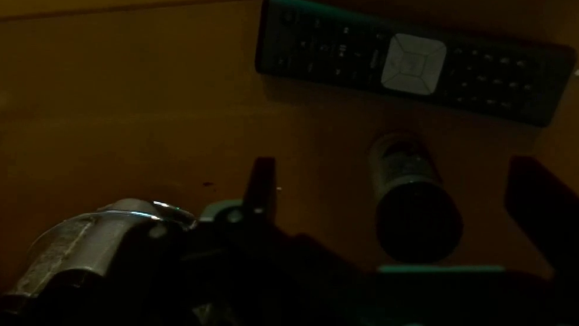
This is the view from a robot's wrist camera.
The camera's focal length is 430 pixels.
If this photo were flipped horizontally, which side would the remote seen at column 415, row 61 be on, right or left? left
A puck slides from the spice bottle seen at column 415, row 197 horizontally toward the right border of the image. Will it go over the image's central vertical line? no
